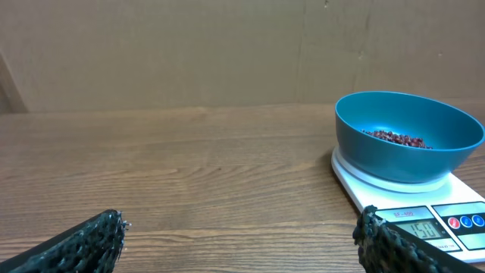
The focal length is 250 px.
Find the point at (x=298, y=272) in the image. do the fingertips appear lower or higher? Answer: higher
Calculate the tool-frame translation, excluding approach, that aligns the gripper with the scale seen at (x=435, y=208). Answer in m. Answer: 0.227 to the right, then 0.130 down
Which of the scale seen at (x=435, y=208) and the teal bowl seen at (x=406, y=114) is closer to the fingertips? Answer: scale
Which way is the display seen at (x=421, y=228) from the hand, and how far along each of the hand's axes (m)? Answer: 0.197 to the right, then 0.136 down, then 0.127 forward
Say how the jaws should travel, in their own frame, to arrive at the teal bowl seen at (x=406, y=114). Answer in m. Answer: 0.256 to the right, then 0.063 down, then 0.290 forward
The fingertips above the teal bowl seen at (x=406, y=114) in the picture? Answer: no
